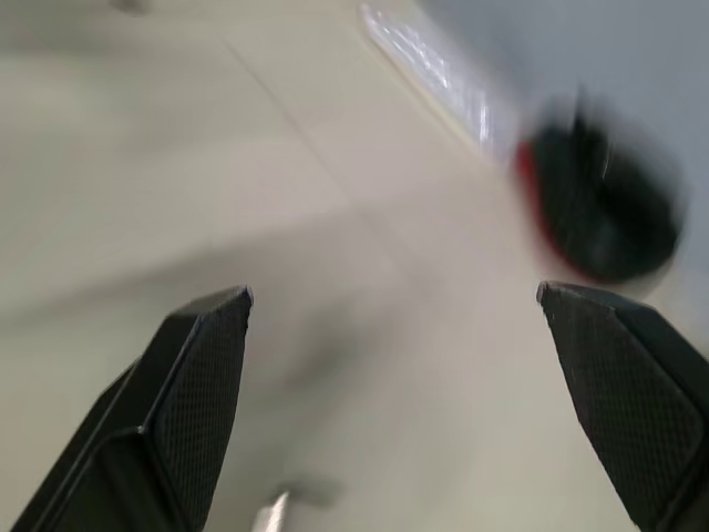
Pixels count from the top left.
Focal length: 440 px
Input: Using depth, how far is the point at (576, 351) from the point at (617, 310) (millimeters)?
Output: 15 millimeters
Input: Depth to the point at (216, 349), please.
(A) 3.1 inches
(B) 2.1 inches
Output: A
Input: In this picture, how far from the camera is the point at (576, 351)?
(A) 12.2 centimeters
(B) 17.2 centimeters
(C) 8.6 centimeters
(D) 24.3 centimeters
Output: C
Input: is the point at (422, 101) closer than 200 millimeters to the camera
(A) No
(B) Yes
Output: A
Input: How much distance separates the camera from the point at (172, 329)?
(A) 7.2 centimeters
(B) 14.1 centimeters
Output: A
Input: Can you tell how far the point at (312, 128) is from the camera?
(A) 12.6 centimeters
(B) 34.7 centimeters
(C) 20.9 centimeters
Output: B
